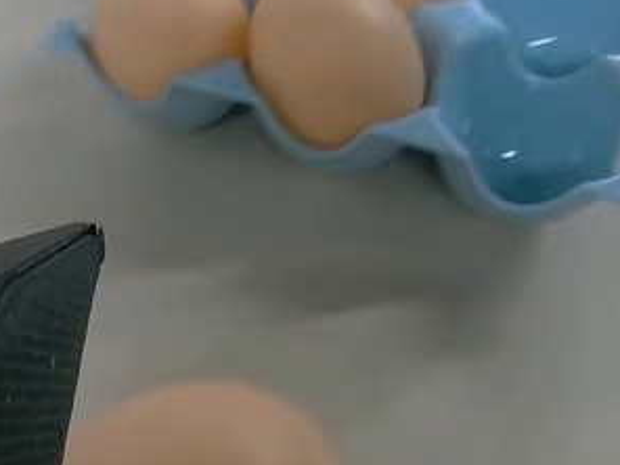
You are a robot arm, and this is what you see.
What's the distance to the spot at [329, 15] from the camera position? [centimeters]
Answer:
18.0 cm
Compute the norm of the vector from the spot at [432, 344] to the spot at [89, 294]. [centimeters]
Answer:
9.0 cm
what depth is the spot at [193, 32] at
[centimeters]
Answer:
18.7 cm
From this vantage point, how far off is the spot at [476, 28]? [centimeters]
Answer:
19.2 cm
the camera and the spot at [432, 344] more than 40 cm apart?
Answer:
no
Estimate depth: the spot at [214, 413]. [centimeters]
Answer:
12.6 cm
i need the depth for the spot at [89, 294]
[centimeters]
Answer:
9.8 cm
